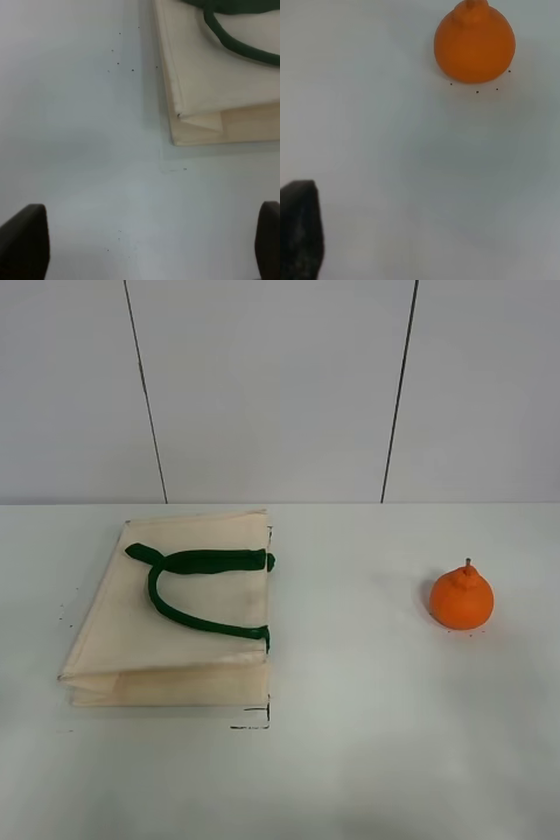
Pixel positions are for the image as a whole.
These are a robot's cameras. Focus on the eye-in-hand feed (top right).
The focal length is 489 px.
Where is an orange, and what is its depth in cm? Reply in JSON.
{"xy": [474, 44], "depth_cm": 42.6}
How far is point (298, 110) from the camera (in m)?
0.45
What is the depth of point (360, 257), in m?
0.36
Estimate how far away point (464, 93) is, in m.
0.47
